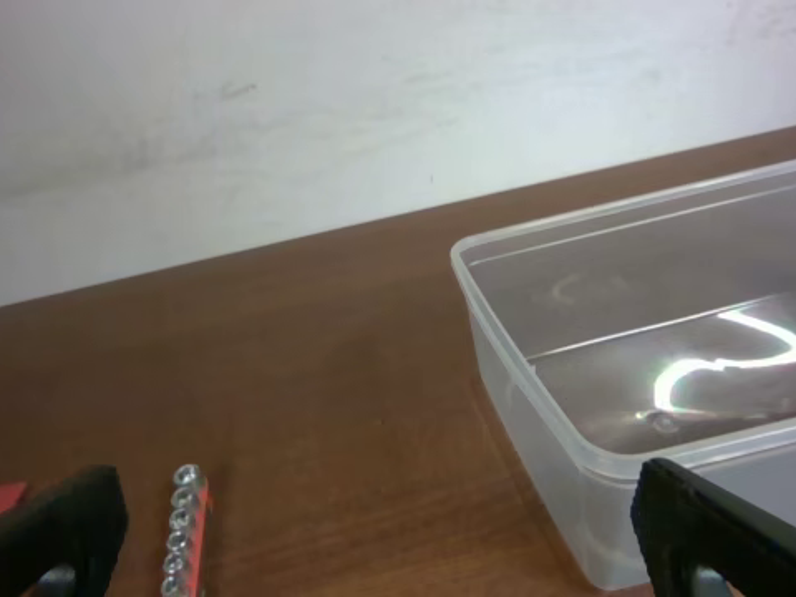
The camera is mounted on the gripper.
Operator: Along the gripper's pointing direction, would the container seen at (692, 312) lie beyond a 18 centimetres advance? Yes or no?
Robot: Yes.
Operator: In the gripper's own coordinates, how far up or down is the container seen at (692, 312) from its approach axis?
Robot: Move the gripper 10.1 centimetres down.
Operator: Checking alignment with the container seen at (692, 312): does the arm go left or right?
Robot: Going by the photo, right.
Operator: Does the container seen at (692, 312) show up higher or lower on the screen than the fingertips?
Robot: In the frame, the container seen at (692, 312) appears higher than the fingertips.
